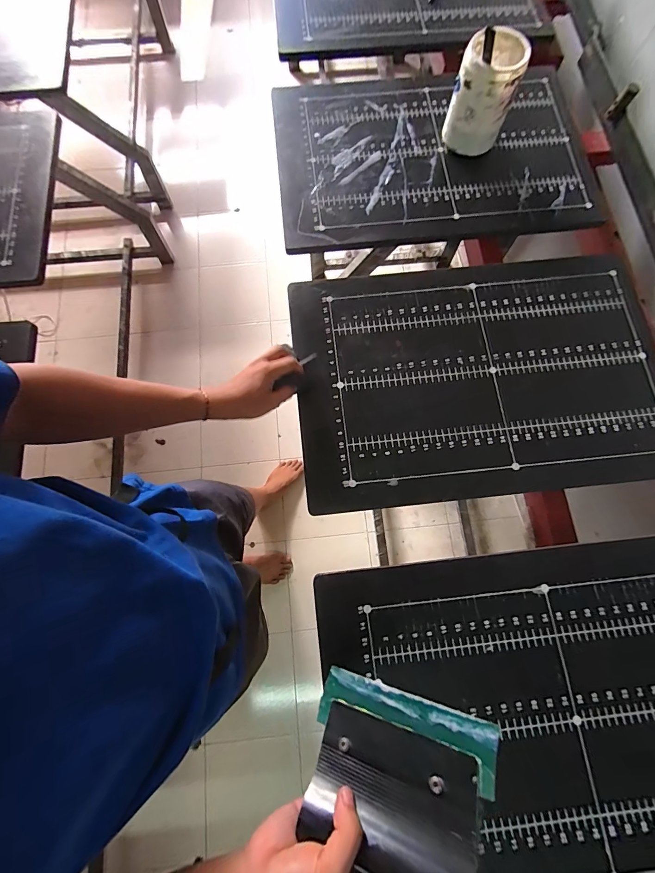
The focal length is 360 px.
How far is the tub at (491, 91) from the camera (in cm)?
62.9
